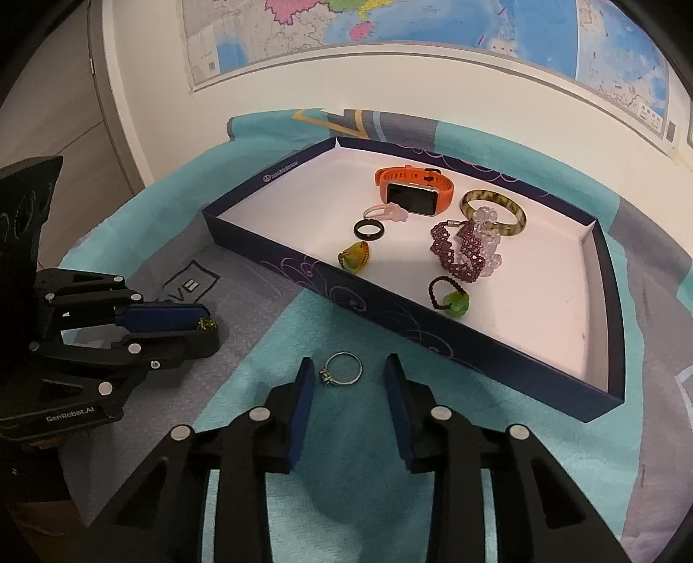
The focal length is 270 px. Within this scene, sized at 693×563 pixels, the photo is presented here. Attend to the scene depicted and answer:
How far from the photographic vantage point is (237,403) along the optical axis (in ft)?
0.39

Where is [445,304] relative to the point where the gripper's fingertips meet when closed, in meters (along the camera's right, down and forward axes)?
(0.053, -0.034, 0.011)

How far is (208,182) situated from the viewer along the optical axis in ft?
0.96

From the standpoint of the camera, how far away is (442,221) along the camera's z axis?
0.645ft

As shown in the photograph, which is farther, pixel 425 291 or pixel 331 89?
pixel 331 89

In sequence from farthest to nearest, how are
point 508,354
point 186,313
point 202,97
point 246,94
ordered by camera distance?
point 202,97 > point 246,94 > point 186,313 > point 508,354

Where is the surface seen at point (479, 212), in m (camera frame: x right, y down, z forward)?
(0.092, -0.061, 0.163)

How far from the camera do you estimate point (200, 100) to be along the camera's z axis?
45.8 centimetres

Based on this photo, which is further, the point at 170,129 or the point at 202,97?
the point at 170,129

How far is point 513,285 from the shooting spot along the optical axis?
0.499ft

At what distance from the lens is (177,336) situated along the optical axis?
0.379 feet

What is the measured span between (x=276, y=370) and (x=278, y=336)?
0.02m

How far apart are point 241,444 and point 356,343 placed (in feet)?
0.28

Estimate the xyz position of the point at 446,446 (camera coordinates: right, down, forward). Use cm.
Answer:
(2.8, 4.1, 6.3)

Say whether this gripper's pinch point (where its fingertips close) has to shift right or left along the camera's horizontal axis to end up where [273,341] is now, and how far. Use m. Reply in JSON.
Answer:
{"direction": "left", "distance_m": 0.042}

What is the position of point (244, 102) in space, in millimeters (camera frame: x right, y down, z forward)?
(-217, -411, 411)

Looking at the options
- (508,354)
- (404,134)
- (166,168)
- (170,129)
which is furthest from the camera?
(166,168)

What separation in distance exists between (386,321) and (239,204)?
0.16 metres

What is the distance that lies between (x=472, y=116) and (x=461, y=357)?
0.30 m

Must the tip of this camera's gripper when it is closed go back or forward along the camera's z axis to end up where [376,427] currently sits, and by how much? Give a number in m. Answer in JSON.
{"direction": "back", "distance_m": 0.020}

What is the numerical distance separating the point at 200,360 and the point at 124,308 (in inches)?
2.29

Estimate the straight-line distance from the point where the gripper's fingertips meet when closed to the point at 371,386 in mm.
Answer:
14

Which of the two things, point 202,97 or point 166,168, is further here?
point 166,168

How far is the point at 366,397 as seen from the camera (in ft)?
0.39

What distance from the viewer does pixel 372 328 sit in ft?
0.47

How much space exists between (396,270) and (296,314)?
2.68 inches

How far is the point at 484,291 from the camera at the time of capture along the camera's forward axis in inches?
5.95
